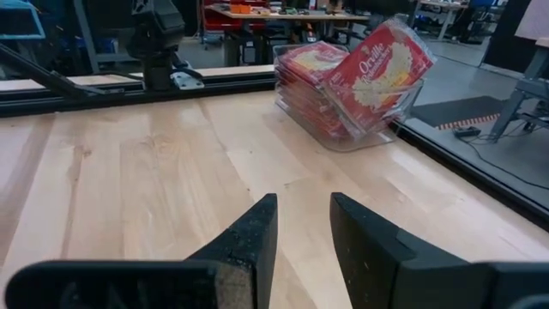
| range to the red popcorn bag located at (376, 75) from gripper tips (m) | 0.320 |
